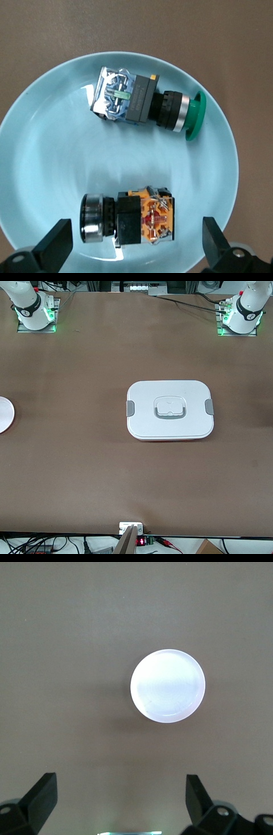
What's the left-right separation from the fingertips to the orange switch at (128, 218) in centimetres?

0.6 cm left

What's the approach distance from the fingertips to the round light-blue plate at (32, 165) in centimetres?

1.3 cm

In the picture from the camera on the wrist, what's the up/down difference between the orange switch at (128, 218) and the gripper's direction line in centimetres?

0.7 cm up

how much sideways and how much vertical for the gripper to target the round light-blue plate at (32, 165)
Use centimetres.

8.5 cm left / 4.1 cm up

